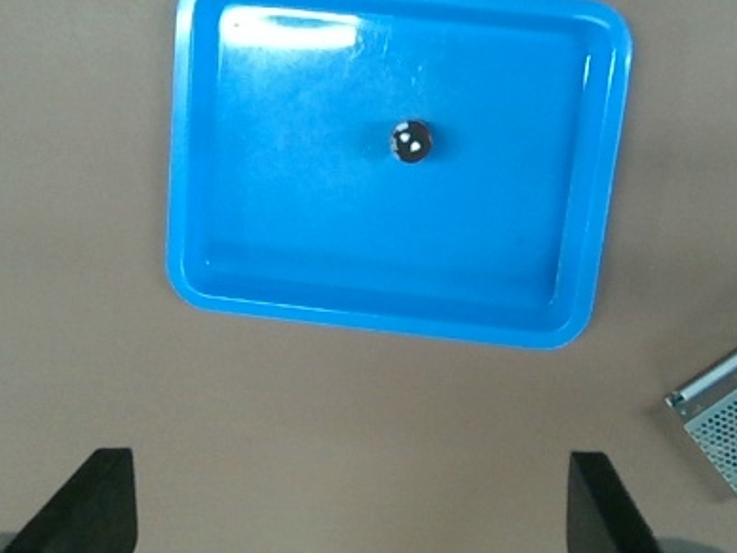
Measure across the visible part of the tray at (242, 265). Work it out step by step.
Actual size ≈ 33.6 cm
Opposite edges: (172, 131), (612, 180)
Apparent size = √((612 − 172)² + (180 − 131)²) = 443 px
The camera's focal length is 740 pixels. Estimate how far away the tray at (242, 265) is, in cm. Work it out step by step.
Distance from the camera = focal length × actual size / apparent size = 740 × 33.6 / 443 = 56.1 cm
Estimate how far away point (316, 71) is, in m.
0.57
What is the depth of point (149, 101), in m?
0.58
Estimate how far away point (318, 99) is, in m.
0.57
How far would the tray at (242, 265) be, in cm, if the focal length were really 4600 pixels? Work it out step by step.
Distance from the camera = focal length × actual size / apparent size = 4600 × 33.6 / 443 = 348.9 cm
